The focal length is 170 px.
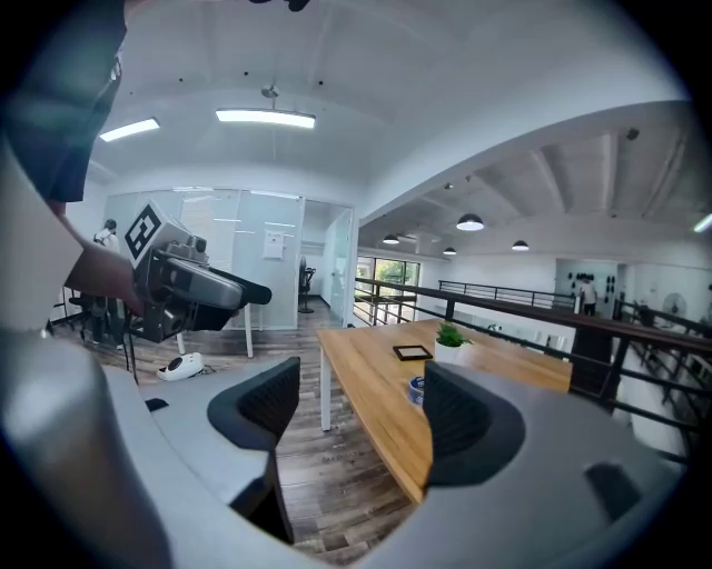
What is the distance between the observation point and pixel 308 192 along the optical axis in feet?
8.766

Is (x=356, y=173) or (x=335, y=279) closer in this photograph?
(x=356, y=173)

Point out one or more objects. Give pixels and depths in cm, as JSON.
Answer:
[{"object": "tape", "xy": [414, 390], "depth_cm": 41.8}]

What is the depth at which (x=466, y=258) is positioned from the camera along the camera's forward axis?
6.140 meters

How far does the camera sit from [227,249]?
2306 millimetres

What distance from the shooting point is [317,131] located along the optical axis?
2.131 m

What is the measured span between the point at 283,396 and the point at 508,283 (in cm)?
693.6

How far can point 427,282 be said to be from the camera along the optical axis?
6.671m

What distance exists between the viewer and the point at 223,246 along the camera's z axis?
2269 millimetres

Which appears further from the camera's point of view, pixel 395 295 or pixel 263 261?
pixel 395 295

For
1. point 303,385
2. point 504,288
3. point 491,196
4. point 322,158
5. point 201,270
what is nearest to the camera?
point 201,270

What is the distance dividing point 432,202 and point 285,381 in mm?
5337

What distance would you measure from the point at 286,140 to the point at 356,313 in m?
3.527

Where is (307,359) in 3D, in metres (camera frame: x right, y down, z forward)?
(-0.631, 0.970, 1.928)

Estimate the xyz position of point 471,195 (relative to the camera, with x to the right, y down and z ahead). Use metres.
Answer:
(2.940, -2.261, 3.637)

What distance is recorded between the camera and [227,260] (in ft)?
7.611

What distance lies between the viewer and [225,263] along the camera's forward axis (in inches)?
90.85

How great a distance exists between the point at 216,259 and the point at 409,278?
6186 mm
